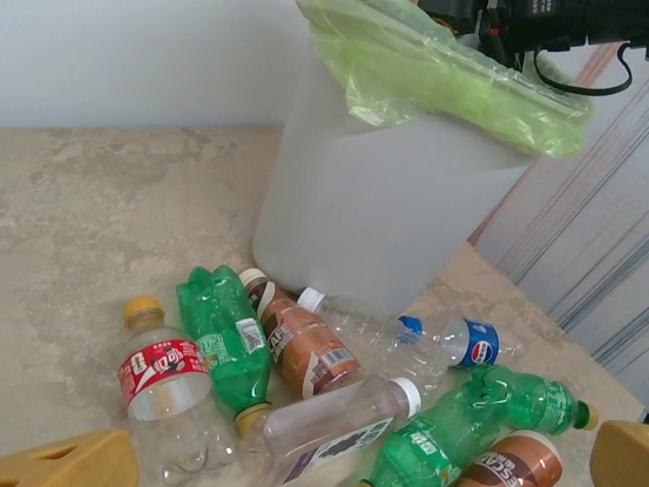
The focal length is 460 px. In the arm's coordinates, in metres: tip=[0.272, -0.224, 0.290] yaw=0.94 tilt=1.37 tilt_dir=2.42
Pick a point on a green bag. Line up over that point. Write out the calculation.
Green bag: at (454, 82)
Where the gripper would land: below the image
Offset right in the image ≈ 0.063 m
Offset up in the image ≈ 0.278 m
Image right, in the arm's axes = (cos(yaw), sin(yaw)) = (cos(0.94), sin(0.94)) = (0.590, 0.808)
Image up, in the arm's axes = (-sin(yaw), cos(yaw)) = (-0.808, 0.590)
Move = offset right × image right + offset up × image up = 0.063 × (0.590, 0.808) + 0.278 × (-0.808, 0.590) = (-0.187, 0.215) m
Goal = tip + move = (0.272, -0.224) + (-0.187, 0.215) = (0.085, -0.009) m
Distance to move = √((-0.187)² + 0.215²) = 0.285 m
Lined up to begin with (within 0.02 m)? 0.285 ≥ 0.02, so no
